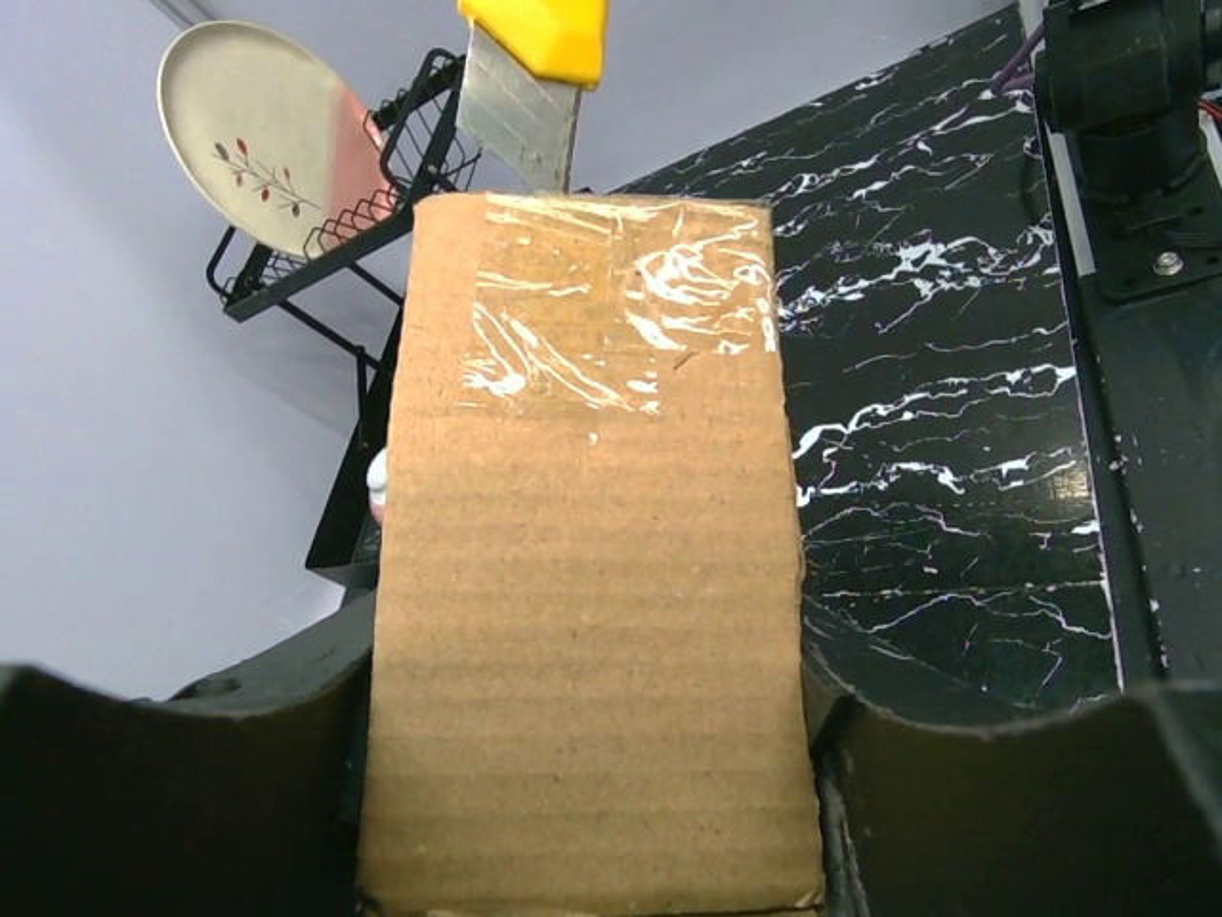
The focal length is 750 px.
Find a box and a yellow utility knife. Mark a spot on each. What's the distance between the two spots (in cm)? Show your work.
Box: pixel (587, 730), depth ~ 8.1 cm
Yellow utility knife: pixel (537, 48), depth ~ 10.8 cm
Offset in the image plane ~ 9.0 cm
Depth offset = 10.8 - 8.1 = 2.7 cm
Total distance = sqrt(offset in the image plane**2 + depth offset**2) = sqrt(9.0**2 + 2.7**2) = 9.4 cm
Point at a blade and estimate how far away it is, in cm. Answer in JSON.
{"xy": [520, 115], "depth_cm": 11.1}
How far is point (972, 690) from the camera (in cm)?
7.3
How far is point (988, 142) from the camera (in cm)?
58.4
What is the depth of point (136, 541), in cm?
66.5
